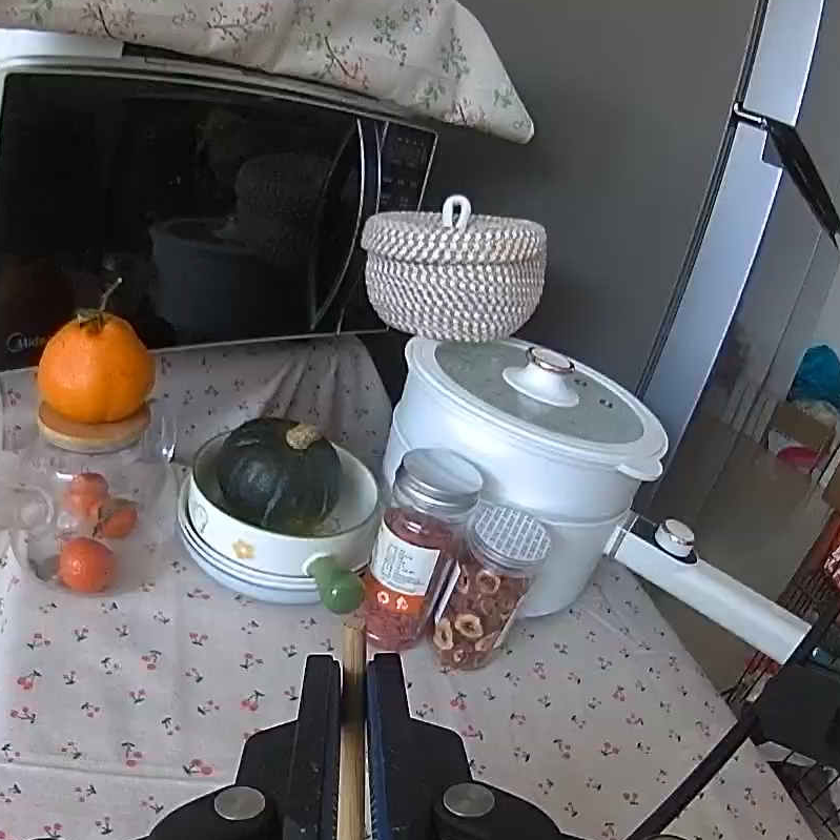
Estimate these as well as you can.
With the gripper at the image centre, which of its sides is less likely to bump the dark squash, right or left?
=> Right.
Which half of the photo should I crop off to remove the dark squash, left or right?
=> Left.
